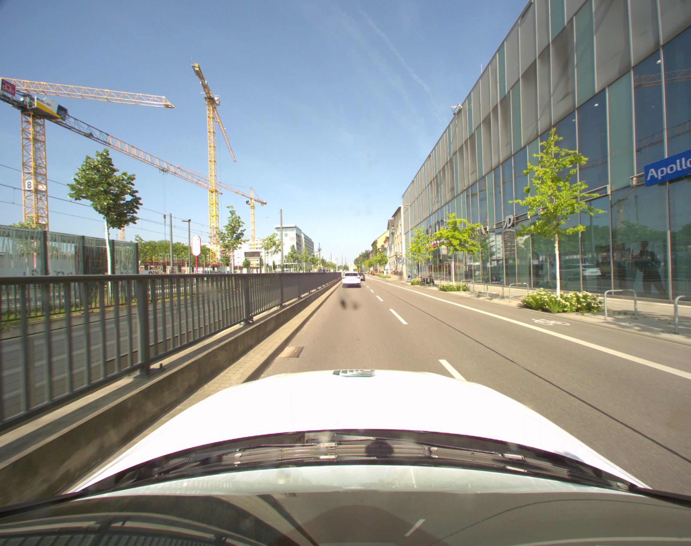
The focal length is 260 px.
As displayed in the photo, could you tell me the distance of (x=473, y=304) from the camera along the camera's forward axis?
1163 cm

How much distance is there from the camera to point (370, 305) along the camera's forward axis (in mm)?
11568

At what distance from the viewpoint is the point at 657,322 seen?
6783 mm

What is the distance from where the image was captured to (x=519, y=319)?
783cm

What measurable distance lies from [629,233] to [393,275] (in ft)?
133

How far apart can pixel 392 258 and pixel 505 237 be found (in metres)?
54.2

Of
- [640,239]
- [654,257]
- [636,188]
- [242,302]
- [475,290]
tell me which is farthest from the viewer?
[654,257]

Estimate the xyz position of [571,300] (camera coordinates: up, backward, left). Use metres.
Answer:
(-1.00, -9.03, -7.73)

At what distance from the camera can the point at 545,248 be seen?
62.3ft

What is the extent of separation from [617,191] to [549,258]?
988 cm

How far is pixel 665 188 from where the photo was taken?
9.29m

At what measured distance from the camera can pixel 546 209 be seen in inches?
351

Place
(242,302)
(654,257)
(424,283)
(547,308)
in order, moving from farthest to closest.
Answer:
(654,257) → (424,283) → (547,308) → (242,302)

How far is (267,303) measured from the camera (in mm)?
6301

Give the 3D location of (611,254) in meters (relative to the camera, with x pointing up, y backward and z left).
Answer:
(0.73, -11.26, -11.37)

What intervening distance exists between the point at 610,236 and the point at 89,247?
2171 cm

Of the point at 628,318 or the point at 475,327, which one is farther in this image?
the point at 628,318

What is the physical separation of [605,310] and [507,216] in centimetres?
1244

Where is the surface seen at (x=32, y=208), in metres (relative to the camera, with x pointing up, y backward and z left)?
(9.14, -38.19, 46.97)

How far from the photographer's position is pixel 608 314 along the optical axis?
807 centimetres

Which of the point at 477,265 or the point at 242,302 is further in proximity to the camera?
the point at 477,265

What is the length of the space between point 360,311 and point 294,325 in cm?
354

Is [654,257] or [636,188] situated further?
[654,257]
